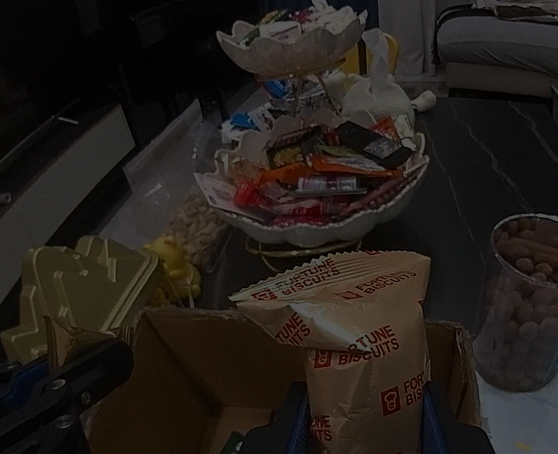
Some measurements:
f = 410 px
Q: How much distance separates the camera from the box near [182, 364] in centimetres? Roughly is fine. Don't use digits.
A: thirty-three centimetres
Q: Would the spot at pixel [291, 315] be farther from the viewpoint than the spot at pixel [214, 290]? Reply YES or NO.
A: NO
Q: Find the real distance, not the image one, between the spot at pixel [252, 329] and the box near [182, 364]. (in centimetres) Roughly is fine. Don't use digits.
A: ten centimetres
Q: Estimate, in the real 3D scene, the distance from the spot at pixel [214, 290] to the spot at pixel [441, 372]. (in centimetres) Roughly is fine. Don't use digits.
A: thirty-four centimetres
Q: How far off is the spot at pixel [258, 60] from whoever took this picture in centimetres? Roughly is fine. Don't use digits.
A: forty-seven centimetres
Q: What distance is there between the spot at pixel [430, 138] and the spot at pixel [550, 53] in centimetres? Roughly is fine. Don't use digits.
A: one hundred sixteen centimetres
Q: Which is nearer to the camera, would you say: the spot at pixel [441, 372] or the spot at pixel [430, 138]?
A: the spot at pixel [441, 372]
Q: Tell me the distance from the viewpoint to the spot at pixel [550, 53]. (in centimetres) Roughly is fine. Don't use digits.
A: one hundred thirty-two centimetres
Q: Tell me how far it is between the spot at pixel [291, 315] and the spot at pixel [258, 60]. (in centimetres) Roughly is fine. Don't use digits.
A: forty-three centimetres
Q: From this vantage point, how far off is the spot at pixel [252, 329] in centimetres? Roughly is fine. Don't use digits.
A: twenty-seven centimetres
